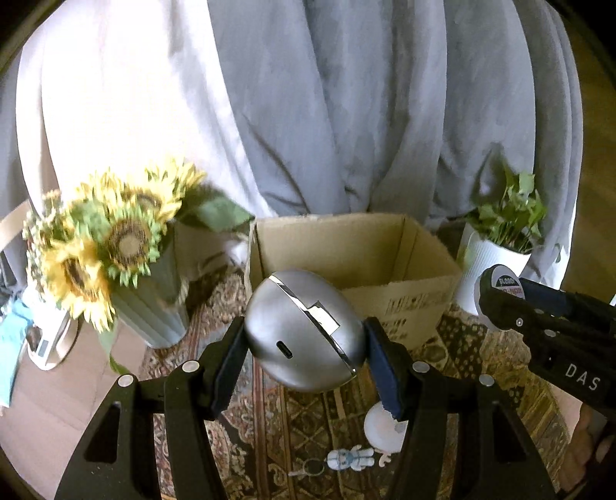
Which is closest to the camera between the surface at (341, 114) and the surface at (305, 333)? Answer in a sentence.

The surface at (305, 333) is the nearer one.

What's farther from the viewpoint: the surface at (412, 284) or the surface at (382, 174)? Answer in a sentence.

The surface at (382, 174) is the more distant one.

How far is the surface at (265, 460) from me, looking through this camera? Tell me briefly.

Close to 192mm.

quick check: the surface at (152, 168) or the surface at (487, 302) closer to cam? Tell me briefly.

The surface at (487, 302), it seems.

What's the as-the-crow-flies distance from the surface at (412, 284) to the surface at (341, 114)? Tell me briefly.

roughly 242mm

